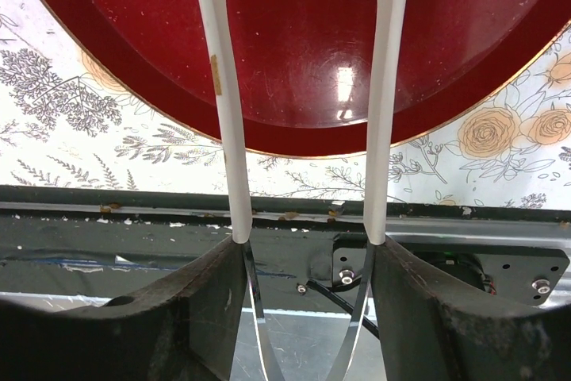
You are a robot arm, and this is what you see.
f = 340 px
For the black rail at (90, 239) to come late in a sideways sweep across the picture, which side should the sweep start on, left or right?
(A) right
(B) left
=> (A)
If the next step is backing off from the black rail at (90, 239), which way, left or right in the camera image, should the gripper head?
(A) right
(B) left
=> (A)
